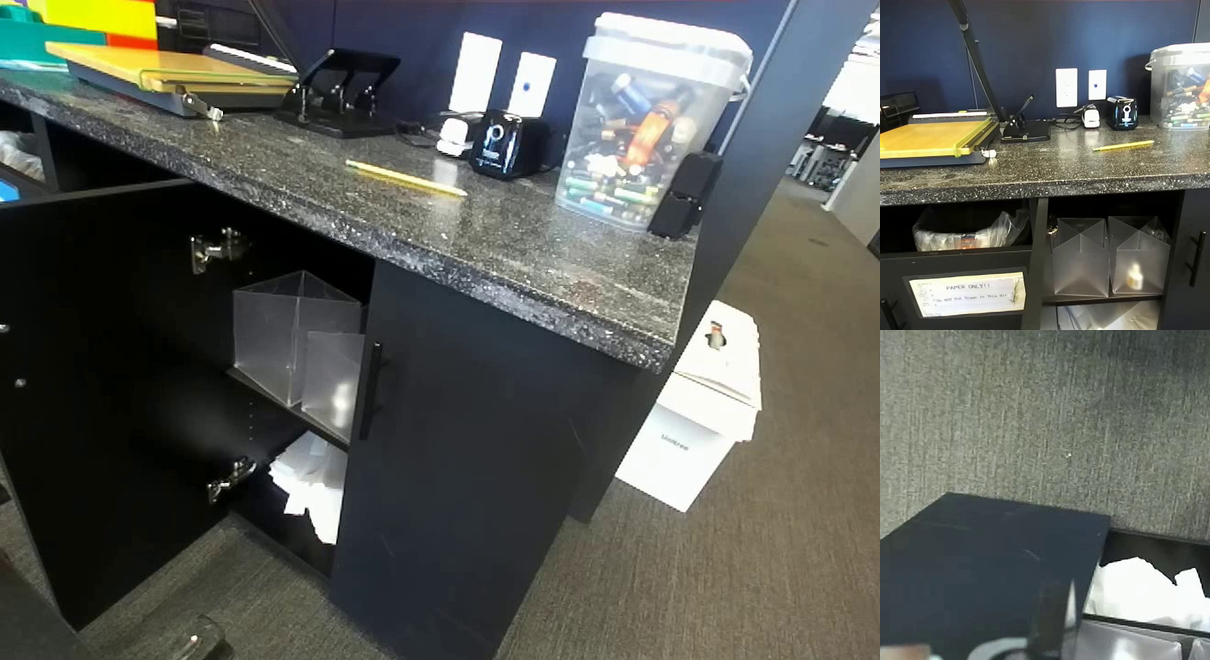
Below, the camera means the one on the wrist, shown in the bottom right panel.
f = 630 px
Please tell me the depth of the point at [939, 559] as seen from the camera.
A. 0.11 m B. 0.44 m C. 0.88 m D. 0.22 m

C

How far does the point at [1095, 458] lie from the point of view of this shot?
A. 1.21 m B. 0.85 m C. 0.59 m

A

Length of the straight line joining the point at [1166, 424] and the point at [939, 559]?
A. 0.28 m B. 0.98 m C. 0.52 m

C

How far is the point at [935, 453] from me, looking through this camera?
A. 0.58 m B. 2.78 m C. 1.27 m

C

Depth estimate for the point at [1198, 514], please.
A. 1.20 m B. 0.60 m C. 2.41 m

A

